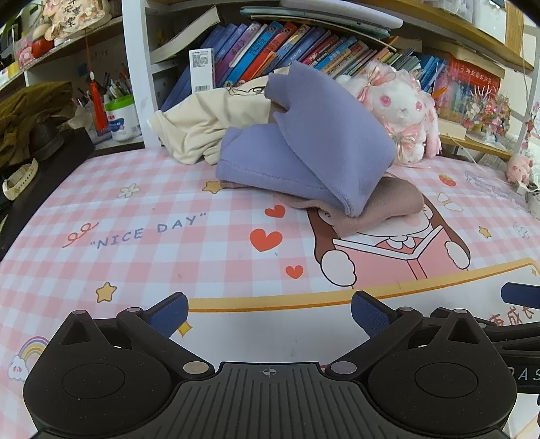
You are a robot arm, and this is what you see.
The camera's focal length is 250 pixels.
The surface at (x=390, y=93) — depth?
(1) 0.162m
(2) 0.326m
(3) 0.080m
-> 2
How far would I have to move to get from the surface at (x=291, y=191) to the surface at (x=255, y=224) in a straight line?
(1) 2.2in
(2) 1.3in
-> 1
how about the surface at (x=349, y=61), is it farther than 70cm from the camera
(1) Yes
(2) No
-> 2
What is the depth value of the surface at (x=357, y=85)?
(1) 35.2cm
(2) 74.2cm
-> 1
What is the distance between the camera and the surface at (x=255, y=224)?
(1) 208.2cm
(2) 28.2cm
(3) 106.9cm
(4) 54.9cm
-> 2
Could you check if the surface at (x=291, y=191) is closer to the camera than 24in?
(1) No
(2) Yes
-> 2
